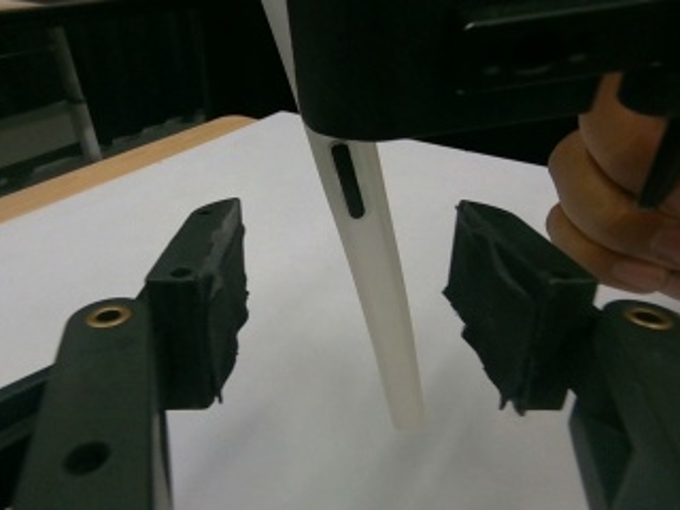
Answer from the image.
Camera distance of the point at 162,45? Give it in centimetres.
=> 219.3 cm
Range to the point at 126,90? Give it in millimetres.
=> 2121 mm
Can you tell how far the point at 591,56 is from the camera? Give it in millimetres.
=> 59 mm
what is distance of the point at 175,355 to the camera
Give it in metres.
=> 0.080 m
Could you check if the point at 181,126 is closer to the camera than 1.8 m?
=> no
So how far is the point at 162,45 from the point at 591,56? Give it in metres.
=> 2.518 m
